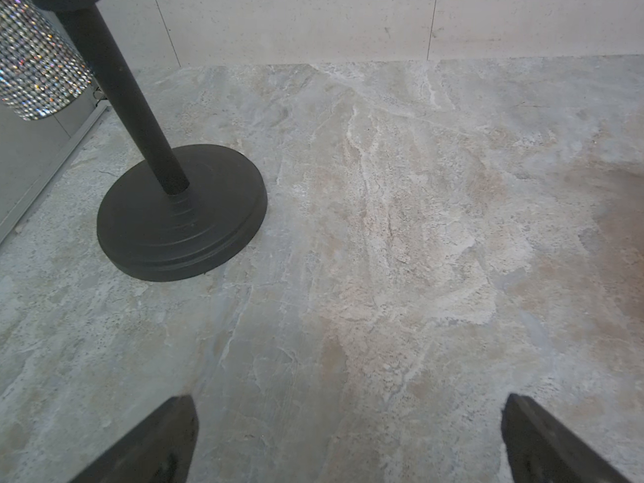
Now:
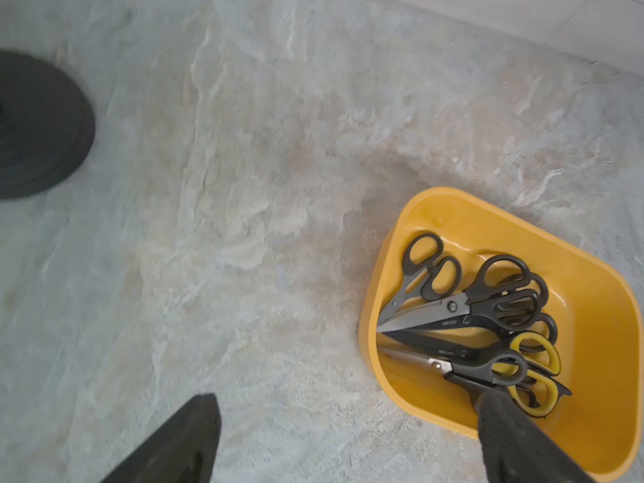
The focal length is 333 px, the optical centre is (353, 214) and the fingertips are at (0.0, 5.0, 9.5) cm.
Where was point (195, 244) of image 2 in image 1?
[400, 298]
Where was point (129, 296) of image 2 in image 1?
[331, 377]
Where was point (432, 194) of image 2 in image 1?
out of view
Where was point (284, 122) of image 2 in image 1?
[456, 158]
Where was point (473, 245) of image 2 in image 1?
out of view
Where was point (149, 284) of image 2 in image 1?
[355, 360]
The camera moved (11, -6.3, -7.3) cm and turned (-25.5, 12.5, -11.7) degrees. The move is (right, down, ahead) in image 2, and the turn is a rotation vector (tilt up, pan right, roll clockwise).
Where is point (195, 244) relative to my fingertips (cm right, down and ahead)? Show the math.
Match in image 1: (400, 298)
Lens distortion: small
With the camera's turn undone = (400, 298) rotated by (25.5, -12.5, 11.7) degrees = (324, 148)
Disparity in x = 324 - 195 = 129 px
Pixels from centre = 324 - 353 = -29 px
Depth = (focal length * move right - pixels from centre * move ahead) / disparity = (333 * 11 - (-29) * (-7.3)) / 129 = (3663 - 211.7) / 129 = 3451.3 / 129 = 26.8 cm
Right of the camera: about -12.7 cm
Down from the camera: about 2.2 cm
Offset = (right, down, depth) - fingertips = (-12.7, 2.2, 26.8) - (0.0, 5.0, 9.5) = (-12.7, -2.8, 17.3) cm
Would the fingertips close on that exact spot? no
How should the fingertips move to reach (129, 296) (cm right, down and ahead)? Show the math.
Match in image 1: (331, 377)
Lens distortion: small
With the camera's turn undone = (331, 377) rotated by (25.5, -12.5, 11.7) degrees = (245, 207)
Disparity in x = 245 - 129 = 116 px
Pixels from centre = 245 - 353 = -108 px
Depth = (focal length * move right - pixels from centre * move ahead) / disparity = (333 * 11 - (-108) * (-7.3)) / 116 = (3663 - 788.4) / 116 = 2874.6 / 116 = 24.8 cm
Right of the camera: about -16.7 cm
Down from the camera: about 5.6 cm
Offset = (right, down, depth) - fingertips = (-16.7, 5.6, 24.8) - (0.0, 5.0, 9.5) = (-16.7, 0.6, 15.3) cm
Would the fingertips close on that exact spot? no
